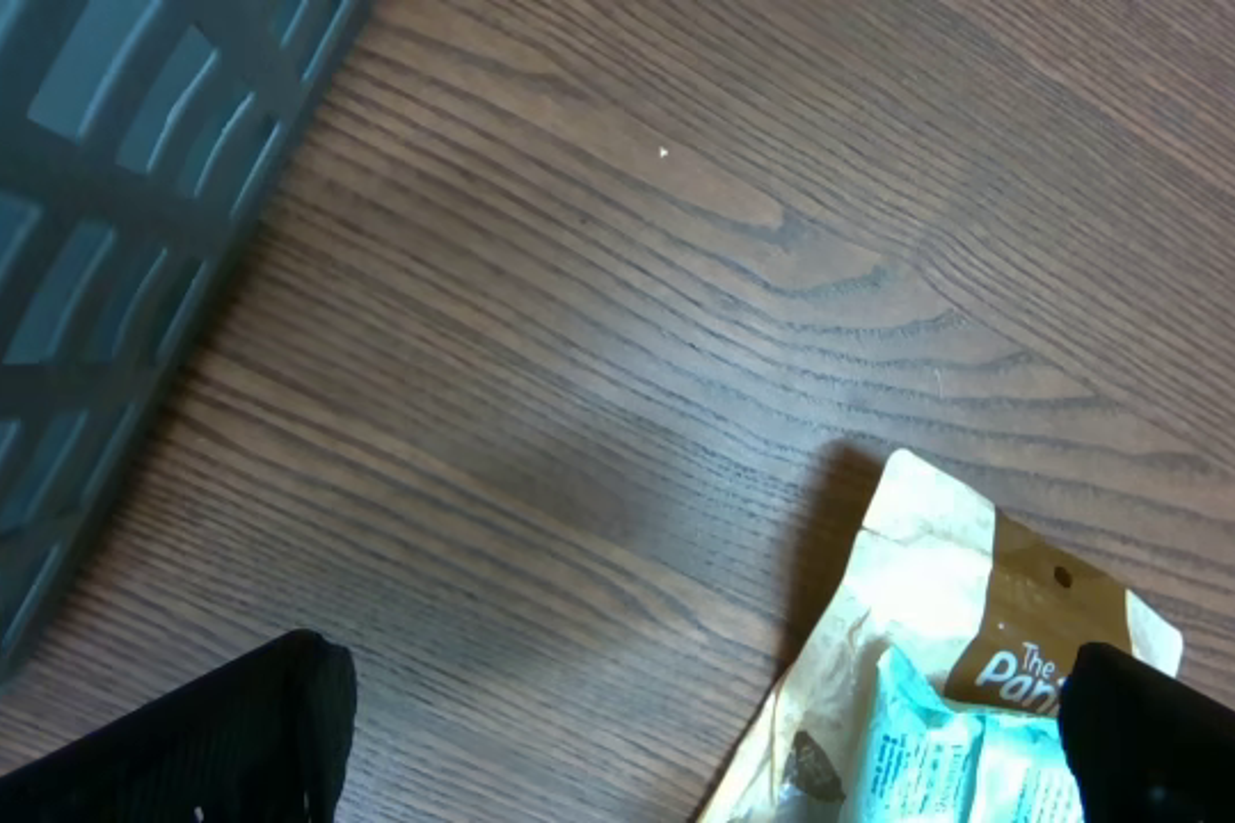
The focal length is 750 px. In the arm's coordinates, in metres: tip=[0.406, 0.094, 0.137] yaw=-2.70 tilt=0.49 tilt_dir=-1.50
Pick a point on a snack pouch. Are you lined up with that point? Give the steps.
Snack pouch: pixel (959, 593)
Where the gripper would land: (610, 514)
Offset right in the picture ~ 0.099 m
Offset up in the picture ~ -0.019 m
Picture right, in the arm's axes = (cos(yaw), sin(yaw)) = (cos(-2.70), sin(-2.70)) = (-0.904, -0.427)
Picture up, in the arm's axes = (-sin(yaw), cos(yaw)) = (0.427, -0.904)
Move = offset right * picture right + offset up * picture up = 0.099 * (-0.904, -0.427) + (-0.019) * (0.427, -0.904) = (-0.098, -0.025) m
New position = tip + move = (0.406, 0.094) + (-0.098, -0.025) = (0.308, 0.069) m
Distance to move = sqrt((-0.098)**2 + (-0.025)**2) = 0.101 m
Lined up (within 0.02 m)? 0.101 >= 0.02, so no
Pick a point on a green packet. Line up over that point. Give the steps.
Green packet: pixel (959, 764)
Where the gripper would land: (610, 514)
Offset right in the picture ~ 0.089 m
Offset up in the picture ~ -0.060 m
Picture right, in the arm's axes = (cos(yaw), sin(yaw)) = (cos(-2.70), sin(-2.70)) = (-0.904, -0.427)
Picture up, in the arm's axes = (-sin(yaw), cos(yaw)) = (0.427, -0.904)
Move = offset right * picture right + offset up * picture up = 0.089 * (-0.904, -0.427) + (-0.060) * (0.427, -0.904) = (-0.106, 0.016) m
New position = tip + move = (0.406, 0.094) + (-0.106, 0.016) = (0.300, 0.110) m
Distance to move = sqrt((-0.106)**2 + 0.016**2) = 0.107 m
Lined up before moving (within 0.02 m)? 0.107 >= 0.02, so no
